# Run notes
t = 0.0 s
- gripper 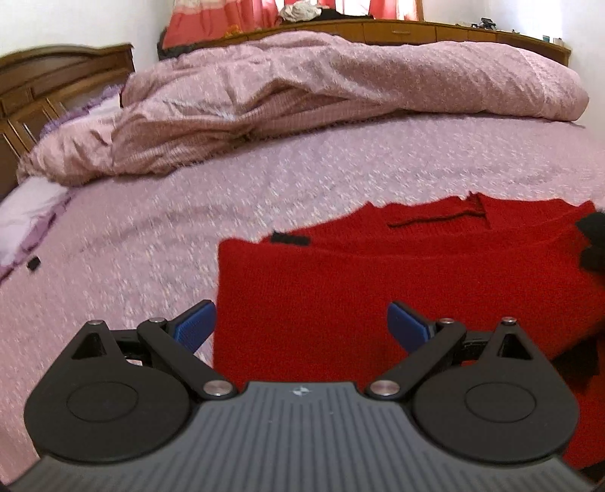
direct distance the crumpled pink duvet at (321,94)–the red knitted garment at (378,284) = 43 centimetres.
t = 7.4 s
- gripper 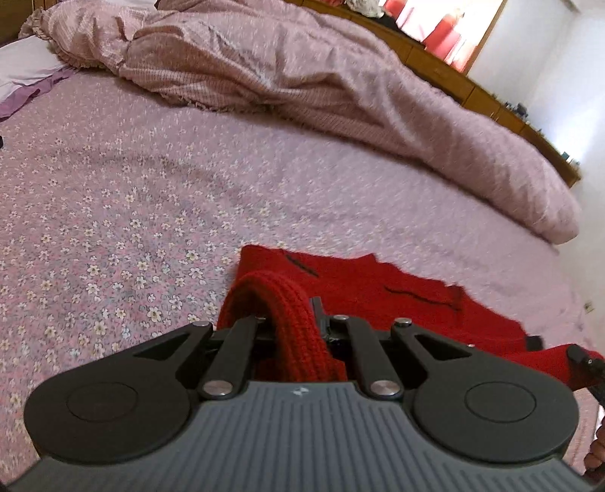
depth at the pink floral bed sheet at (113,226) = 23 centimetres.
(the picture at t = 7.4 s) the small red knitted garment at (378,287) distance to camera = 29 centimetres.
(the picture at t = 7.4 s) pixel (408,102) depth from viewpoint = 48 centimetres.
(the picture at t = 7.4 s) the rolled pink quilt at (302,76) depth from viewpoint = 42 centimetres.
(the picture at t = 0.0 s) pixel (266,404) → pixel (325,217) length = 28 centimetres.
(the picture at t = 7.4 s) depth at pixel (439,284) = 33 centimetres.
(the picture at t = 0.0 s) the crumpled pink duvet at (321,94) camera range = 50 centimetres.
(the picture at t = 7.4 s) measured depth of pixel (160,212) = 26 centimetres.
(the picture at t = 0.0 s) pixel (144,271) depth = 30 centimetres.
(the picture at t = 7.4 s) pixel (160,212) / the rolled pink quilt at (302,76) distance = 33 centimetres.
